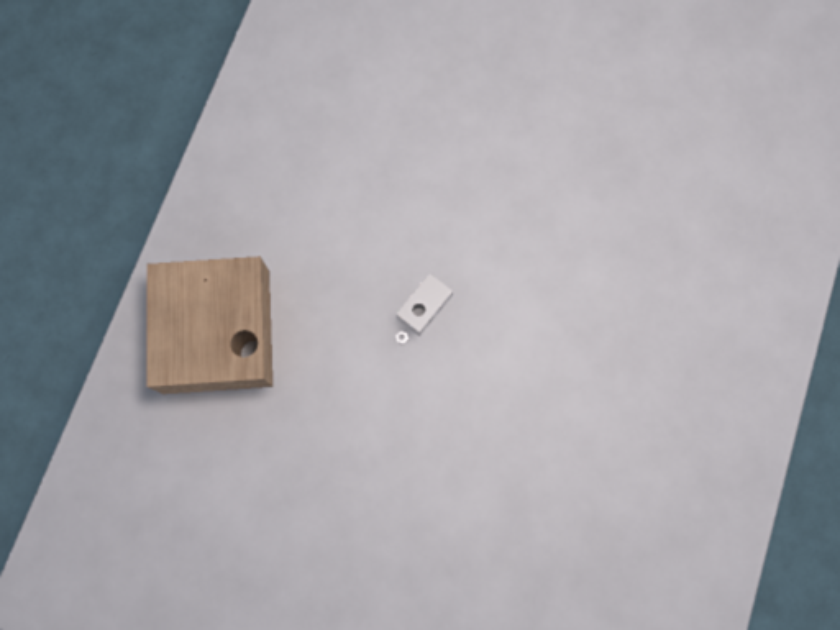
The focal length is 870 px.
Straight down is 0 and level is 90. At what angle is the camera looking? 13°
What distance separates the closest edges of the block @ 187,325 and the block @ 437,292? 15.1 cm
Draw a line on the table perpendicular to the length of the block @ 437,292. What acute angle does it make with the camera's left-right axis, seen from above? 38°
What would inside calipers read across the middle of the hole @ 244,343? 3.1 cm
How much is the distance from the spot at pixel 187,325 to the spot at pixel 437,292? 28.9 cm
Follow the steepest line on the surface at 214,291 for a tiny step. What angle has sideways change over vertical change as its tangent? 89°
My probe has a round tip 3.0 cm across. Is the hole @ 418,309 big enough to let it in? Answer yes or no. no
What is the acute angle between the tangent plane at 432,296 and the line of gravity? 89°
